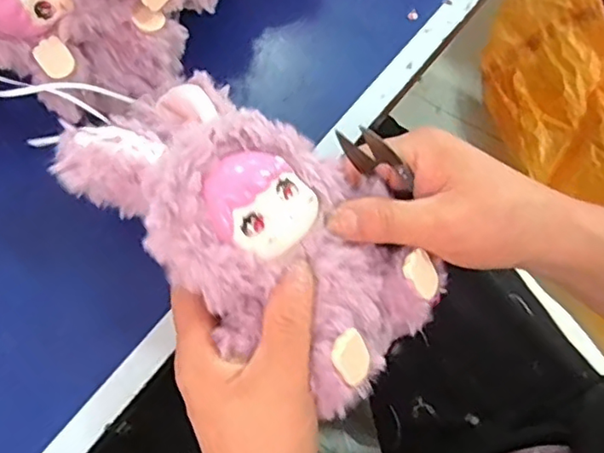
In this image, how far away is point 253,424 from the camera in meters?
0.264

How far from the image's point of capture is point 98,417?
1.108 feet

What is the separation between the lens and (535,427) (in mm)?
446

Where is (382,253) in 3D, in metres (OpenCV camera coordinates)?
(0.042, 0.014, 0.307)

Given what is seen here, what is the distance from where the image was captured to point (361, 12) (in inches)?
17.86

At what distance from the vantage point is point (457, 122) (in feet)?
3.424

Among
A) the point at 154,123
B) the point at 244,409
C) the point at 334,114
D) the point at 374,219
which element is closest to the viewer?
the point at 244,409

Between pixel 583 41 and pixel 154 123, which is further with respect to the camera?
pixel 583 41

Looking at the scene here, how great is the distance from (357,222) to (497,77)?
811 millimetres

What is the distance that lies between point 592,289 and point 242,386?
198mm

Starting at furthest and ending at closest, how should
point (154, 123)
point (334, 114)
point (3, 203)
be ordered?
point (334, 114) > point (3, 203) > point (154, 123)

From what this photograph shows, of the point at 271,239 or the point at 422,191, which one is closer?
the point at 271,239

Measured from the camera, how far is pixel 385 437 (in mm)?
536

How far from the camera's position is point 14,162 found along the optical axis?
39.8cm

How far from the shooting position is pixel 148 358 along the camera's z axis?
34.9cm

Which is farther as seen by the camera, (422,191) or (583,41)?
(583,41)

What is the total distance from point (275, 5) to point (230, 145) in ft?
0.704

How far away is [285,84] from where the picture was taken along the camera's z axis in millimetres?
438

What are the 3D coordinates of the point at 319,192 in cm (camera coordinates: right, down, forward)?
(0.9, -1.7, 29.6)

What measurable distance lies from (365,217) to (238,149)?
0.234 feet

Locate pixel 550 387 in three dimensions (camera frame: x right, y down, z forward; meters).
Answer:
(0.190, 0.123, 0.451)

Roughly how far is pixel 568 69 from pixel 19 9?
2.738 feet

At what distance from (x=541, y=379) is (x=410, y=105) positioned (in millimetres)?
672
